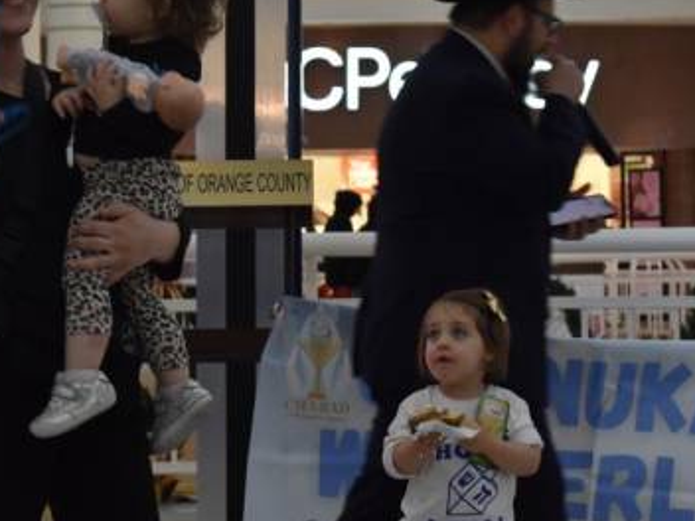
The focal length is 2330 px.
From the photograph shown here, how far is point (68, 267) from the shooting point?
348 cm

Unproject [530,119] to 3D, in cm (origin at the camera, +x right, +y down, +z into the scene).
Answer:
(36, -28, 462)

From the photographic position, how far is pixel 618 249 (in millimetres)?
7562

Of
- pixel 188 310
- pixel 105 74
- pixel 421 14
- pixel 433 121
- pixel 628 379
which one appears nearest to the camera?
pixel 105 74

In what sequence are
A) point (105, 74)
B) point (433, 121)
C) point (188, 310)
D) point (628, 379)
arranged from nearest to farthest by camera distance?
1. point (105, 74)
2. point (433, 121)
3. point (628, 379)
4. point (188, 310)

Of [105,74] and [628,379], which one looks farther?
[628,379]

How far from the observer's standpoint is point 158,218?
3.56 metres

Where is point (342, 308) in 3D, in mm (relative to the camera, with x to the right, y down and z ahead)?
(-11, 112, 5405)

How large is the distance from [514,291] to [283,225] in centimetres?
125

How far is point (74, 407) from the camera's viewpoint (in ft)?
10.9

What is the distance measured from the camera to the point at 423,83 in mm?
4571

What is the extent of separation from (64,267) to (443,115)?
125 cm

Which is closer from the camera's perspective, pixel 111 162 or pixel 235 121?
pixel 111 162

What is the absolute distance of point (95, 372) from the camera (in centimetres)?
337

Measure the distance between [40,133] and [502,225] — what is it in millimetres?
1329

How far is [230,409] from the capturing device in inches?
228

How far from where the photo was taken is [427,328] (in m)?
4.41

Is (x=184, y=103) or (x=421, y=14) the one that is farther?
(x=421, y=14)

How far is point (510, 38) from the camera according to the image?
15.1ft

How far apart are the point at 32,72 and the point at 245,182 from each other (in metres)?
2.04

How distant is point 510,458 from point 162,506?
4122 millimetres

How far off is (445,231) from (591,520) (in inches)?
44.5

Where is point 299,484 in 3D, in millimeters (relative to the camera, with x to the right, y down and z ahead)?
(-114, 526, 5460)
